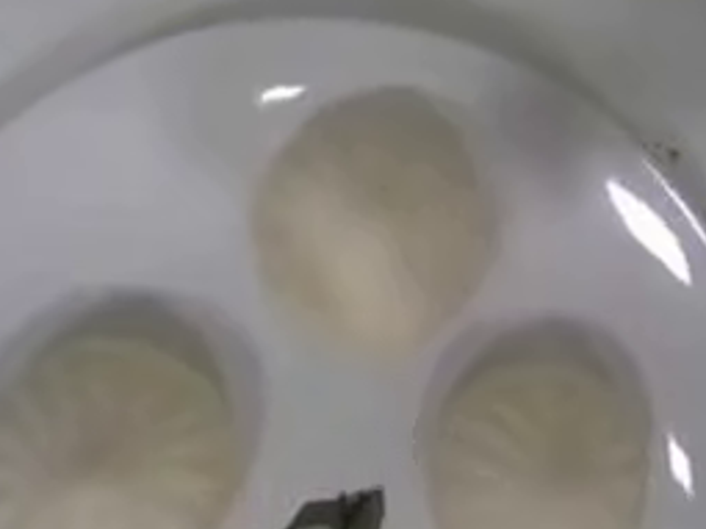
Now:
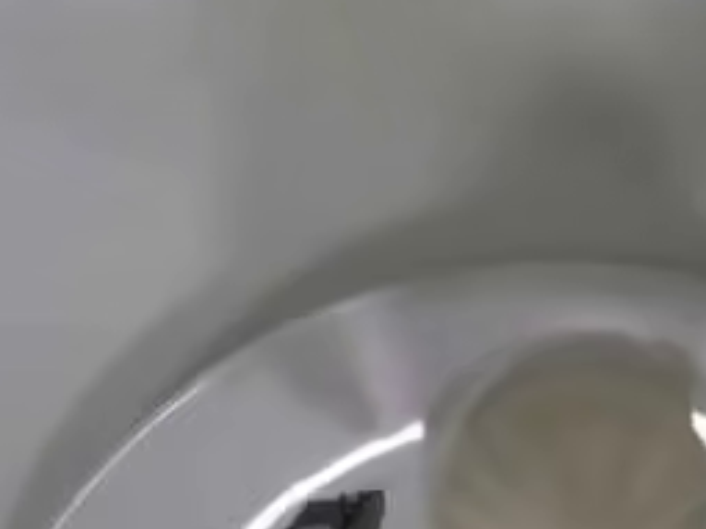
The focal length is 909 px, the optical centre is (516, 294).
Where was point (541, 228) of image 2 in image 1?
[353, 11]
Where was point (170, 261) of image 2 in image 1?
[31, 12]
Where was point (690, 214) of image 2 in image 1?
[478, 10]
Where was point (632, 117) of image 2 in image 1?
out of view
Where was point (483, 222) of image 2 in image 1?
[304, 2]
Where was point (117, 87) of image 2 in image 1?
out of view
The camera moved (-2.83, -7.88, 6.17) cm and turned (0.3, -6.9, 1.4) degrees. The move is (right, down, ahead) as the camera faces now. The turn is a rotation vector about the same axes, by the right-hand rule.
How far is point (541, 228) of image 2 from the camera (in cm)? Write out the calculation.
In image 1: (353, 11)
Lens distortion: small
With the camera's turn undone = (353, 11) rotated by (-0.3, 6.9, -1.4) degrees = (458, 23)
Disparity in y = 23 − 228 = -205 px
Pixels from centre = 23 − 294 = -271 px
Depth = (focal length × move down − pixels from centre × move ahead) ÷ disparity = (909 × (-7.88) − (-271) × 6.17) ÷ (-205) = (-7162.92 − (-1672.07)) ÷ (-205) = -5490.85 ÷ (-205) = 26.8 cm
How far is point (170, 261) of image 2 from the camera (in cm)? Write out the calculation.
In image 1: (31, 12)
Lens distortion: small
With the camera's turn undone = (31, 12) rotated by (-0.3, 6.9, -1.4) degrees = (158, 42)
Disparity in y = 42 − 261 = -219 px
Pixels from centre = 42 − 294 = -252 px
Depth = (focal length × move down − pixels from centre × move ahead) ÷ disparity = (909 × (-7.88) − (-252) × 6.17) ÷ (-219) = (-7162.92 − (-1554.84)) ÷ (-219) = -5608.08 ÷ (-219) = 25.6 cm
